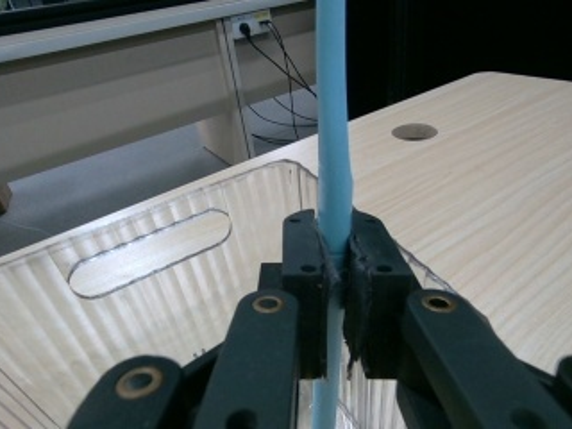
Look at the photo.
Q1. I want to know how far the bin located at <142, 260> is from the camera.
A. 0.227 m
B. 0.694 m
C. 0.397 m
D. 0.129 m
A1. D.

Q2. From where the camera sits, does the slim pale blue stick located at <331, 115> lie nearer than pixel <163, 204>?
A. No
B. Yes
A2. B.

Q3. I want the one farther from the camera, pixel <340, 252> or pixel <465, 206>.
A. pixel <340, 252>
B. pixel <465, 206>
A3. B.

